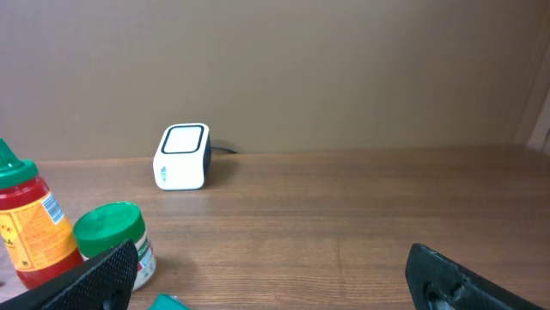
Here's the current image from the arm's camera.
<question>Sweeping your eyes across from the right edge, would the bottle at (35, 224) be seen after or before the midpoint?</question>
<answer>after</answer>
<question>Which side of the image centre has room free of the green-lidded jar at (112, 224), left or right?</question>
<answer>right</answer>
